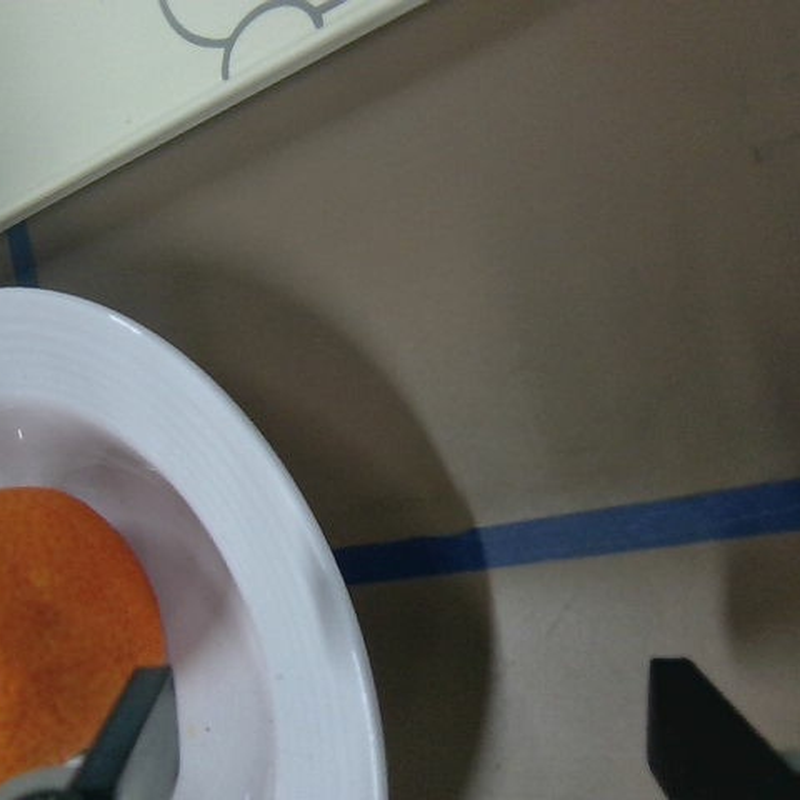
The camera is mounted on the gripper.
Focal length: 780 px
Q: Dragging the round white plate at column 10, row 387 to the right in the image: toward the centre or away from the centre?
A: Toward the centre.
Q: Would shifting the gripper to the left, as the camera sees it, shrink its sideways misalignment with the orange at column 0, row 632?
A: Yes.
Q: For the shortest reach from an image edge to the round white plate at column 10, row 387, should the arm enter from the right or left edge?
A: Left.
